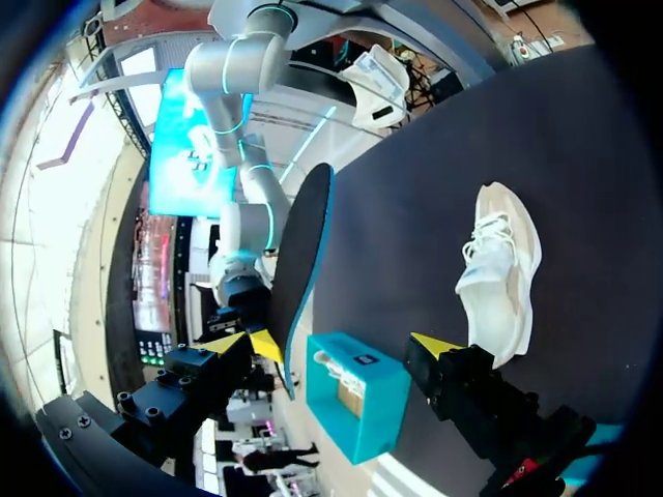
Q1. What depth does the camera see the point at (174, 201) at (centimetres)?
A1. Maybe 119.5 centimeters.

Q2. I'd like to know the distance between the point at (423, 378) and the point at (251, 129). (Unit: centimetres)
A2. approx 437.4 centimeters

Q3. Given 100 centimeters, is the point at (427, 147) nearer the camera than that? (yes/no)
A3. yes

Q4. Is the point at (264, 326) more remote from the camera than the point at (423, 378)? (yes/no)
A4. yes

